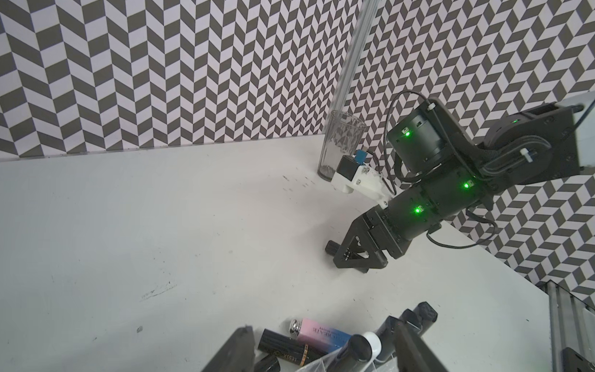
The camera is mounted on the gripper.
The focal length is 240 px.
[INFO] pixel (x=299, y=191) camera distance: 52.0 cm
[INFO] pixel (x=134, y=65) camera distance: 42.0 cm
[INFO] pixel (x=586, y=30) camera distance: 41.6 cm
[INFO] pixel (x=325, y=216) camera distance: 47.4 cm
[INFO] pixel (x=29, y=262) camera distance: 27.5 cm
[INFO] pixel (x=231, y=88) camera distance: 55.0 cm
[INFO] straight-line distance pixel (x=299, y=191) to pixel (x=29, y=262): 38.4 cm
